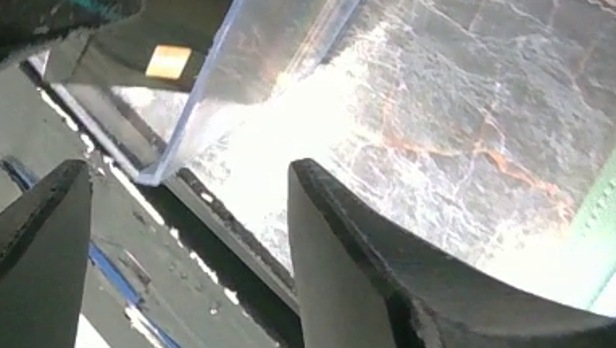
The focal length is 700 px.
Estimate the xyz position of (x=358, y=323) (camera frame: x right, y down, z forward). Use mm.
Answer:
(5, 17, 85)

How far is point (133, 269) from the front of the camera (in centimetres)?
30.9

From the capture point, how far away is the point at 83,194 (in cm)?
12.4

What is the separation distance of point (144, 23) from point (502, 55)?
79mm

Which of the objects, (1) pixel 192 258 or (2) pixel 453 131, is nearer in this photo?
(2) pixel 453 131

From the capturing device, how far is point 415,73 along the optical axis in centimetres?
17.5

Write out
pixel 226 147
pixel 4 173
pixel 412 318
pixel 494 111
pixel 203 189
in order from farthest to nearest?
pixel 4 173, pixel 203 189, pixel 226 147, pixel 494 111, pixel 412 318

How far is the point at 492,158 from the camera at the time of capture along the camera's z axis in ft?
0.57

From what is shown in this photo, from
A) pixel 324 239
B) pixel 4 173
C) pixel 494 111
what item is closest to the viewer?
pixel 324 239

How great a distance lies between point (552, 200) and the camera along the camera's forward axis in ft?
0.56

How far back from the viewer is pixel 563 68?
0.15 meters

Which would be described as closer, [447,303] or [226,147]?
[447,303]

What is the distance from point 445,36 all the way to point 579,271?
0.06 metres

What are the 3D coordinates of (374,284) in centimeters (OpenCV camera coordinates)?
(0.7, 1.3, 8.5)

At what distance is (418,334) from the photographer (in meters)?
0.07

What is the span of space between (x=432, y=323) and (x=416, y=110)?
11.7cm

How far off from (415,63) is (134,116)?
0.12 metres

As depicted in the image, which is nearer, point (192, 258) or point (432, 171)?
point (432, 171)

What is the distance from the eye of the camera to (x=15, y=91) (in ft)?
0.97

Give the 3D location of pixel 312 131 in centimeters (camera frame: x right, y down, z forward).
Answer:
(0.1, -1.3, 20.5)

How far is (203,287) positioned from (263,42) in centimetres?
16.1

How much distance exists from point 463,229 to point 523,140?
33 millimetres

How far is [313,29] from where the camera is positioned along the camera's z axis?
0.528ft
